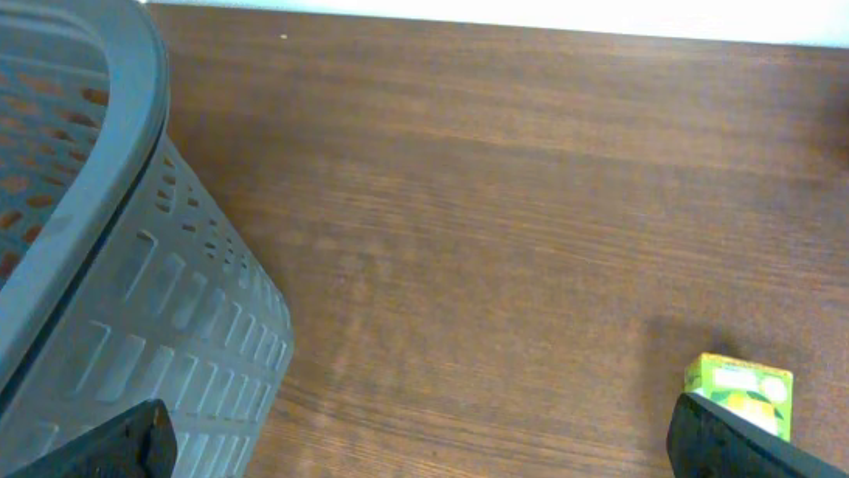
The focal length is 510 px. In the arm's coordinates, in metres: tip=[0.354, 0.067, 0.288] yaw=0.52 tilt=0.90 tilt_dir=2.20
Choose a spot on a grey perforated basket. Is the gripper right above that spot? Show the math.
Grey perforated basket: pixel (104, 298)
Spot straight below the gripper: (477, 469)
Gap right in the picture ≈ -0.117 m
Gap up in the picture ≈ 0.046 m
Picture right, in the arm's axes = (cos(yaw), sin(yaw)) = (cos(0.52), sin(0.52)) = (0.868, 0.497)
Picture up, in the arm's axes = (-sin(yaw), cos(yaw)) = (-0.497, 0.868)
Move = gap right · picture right + gap up · picture up = -0.117 · (0.868, 0.497) + 0.046 · (-0.497, 0.868) = (-0.124, -0.018) m
Target = tip + move = (0.354, 0.067) + (-0.124, -0.018) = (0.230, 0.049) m
Length of the move = √((-0.124)² + (-0.018)²) = 0.125 m
Lined up (within 0.02 m)? 0.125 ≥ 0.02, so no
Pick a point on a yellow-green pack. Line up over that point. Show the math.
Yellow-green pack: pixel (750, 387)
Spot straight below the gripper: (477, 469)
Gap right in the picture ≈ 0.176 m
Gap up in the picture ≈ 0.046 m
Picture right, in the arm's axes = (cos(yaw), sin(yaw)) = (cos(0.52), sin(0.52)) = (0.868, 0.497)
Picture up, in the arm's axes = (-sin(yaw), cos(yaw)) = (-0.497, 0.868)
Move = gap right · picture right + gap up · picture up = 0.176 · (0.868, 0.497) + 0.046 · (-0.497, 0.868) = (0.130, 0.127) m
Target = tip + move = (0.354, 0.067) + (0.130, 0.127) = (0.484, 0.194) m
Length of the move = √(0.130² + 0.127²) = 0.182 m
Lined up before the move (within 0.02 m)? 0.182 ≥ 0.02, so no
